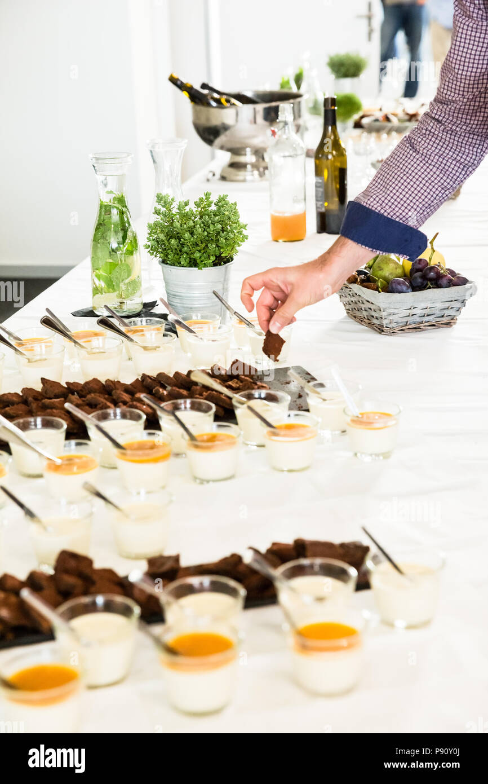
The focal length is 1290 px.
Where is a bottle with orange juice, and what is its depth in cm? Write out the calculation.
Pixel: (287, 180)
Edges: (285, 104), (288, 241)
Apparent size = sqrt((288 - 285)^2 + (241 - 104)^2) = 137 px
Real size: about 26.9 cm
Distance from the camera = focal length * real size / apparent size = 1290 * 26.9 / 137 = 253.3 cm
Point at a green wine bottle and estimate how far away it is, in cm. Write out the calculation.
Pixel: (331, 174)
Edges: (331, 96), (331, 233)
Apparent size = 233 - 96 = 137 px
Real size: about 27.2 cm
Distance from the camera = focal length * real size / apparent size = 1290 * 27.2 / 137 = 256.1 cm
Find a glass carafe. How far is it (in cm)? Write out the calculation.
Pixel: (114, 240)
Edges: (110, 152), (119, 313)
Apparent size = sqrt((119 - 110)^2 + (313 - 152)^2) = 161 px
Real size: about 26.0 cm
Distance from the camera = focal length * real size / apparent size = 1290 * 26.0 / 161 = 208.3 cm
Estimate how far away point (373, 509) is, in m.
1.519
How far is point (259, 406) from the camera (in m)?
1.658
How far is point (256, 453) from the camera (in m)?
1.653
